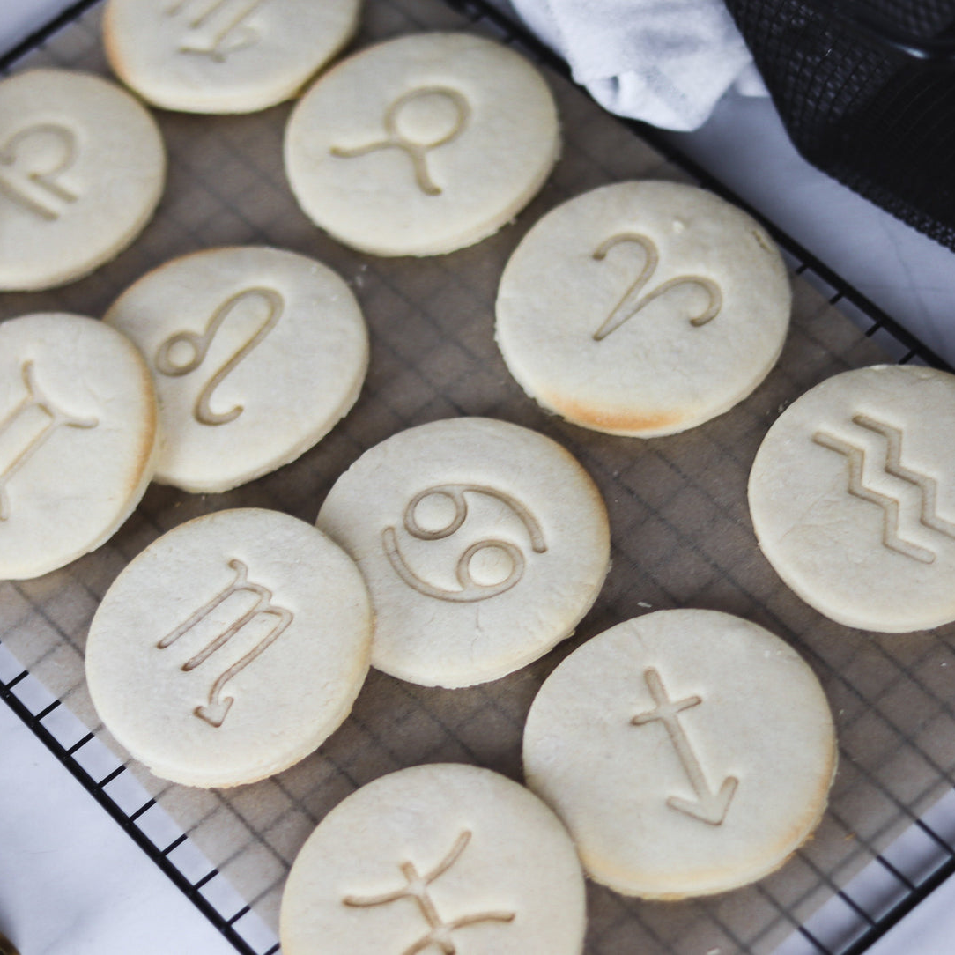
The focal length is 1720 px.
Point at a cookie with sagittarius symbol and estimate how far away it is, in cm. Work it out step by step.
Position in the image: (682, 752)
Edge pixels: (524, 751), (834, 755)
Size in pixels = sqrt((834 - 524)^2 + (755 - 751)^2) = 310 px
Physical size ≈ 6.4 cm
Distance = focal length * physical size / size in pixels = 1720 * 6.4 / 310 = 35.5 cm
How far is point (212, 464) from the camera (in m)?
0.387
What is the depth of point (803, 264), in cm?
40.5
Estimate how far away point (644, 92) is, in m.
0.407
